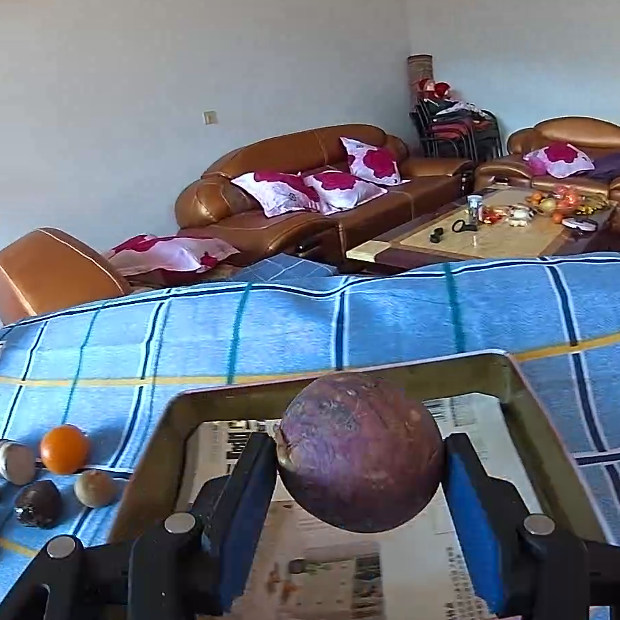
Q1. The round purple-brown fruit: how wide?
A1. 0.047 m

Q2. The box at (x=165, y=470) from the round purple-brown fruit at (x=362, y=451), distance?
A2. 0.161 m

Q3. Need depth of the box from the camera.
A3. 0.209 m

